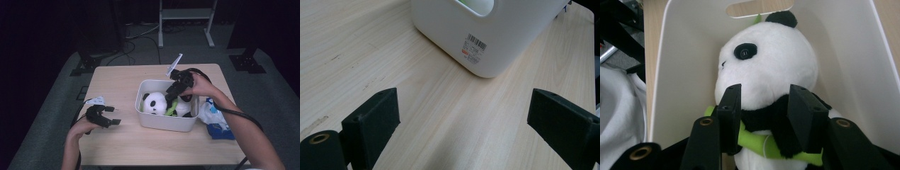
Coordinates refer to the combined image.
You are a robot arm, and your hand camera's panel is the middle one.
line length the white plastic bin located at 497,32 to the barcode label located at 473,48 (m) = 0.04
the barcode label located at 473,48/the white plastic bin located at 497,32 farther from lens = barcode label
line length point 478,67 to point 517,84 (m) = 0.08
